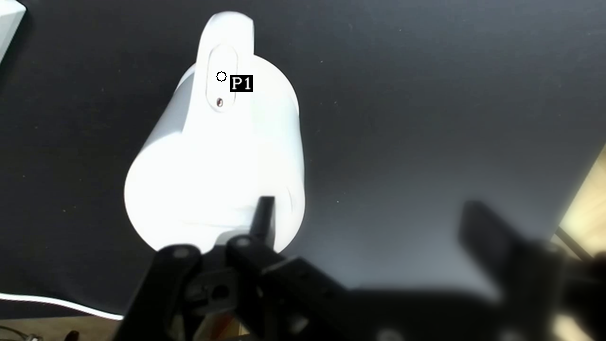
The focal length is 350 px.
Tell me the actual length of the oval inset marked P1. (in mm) Approx. 37 millimetres
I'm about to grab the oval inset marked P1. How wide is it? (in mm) Approx. 17 millimetres
